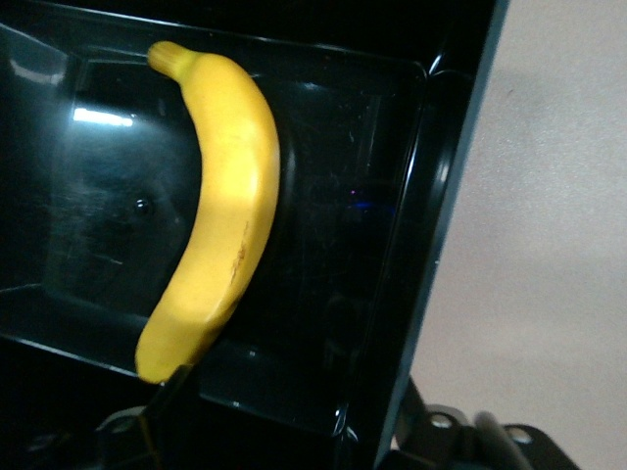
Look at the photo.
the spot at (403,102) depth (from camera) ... 0.196 metres.
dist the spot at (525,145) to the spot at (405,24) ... 0.095 metres.
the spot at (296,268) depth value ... 0.219 metres.
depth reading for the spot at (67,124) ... 0.229 metres.
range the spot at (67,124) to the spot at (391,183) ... 0.198 metres.
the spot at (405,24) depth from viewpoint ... 0.157 metres.
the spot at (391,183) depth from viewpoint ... 0.204 metres.
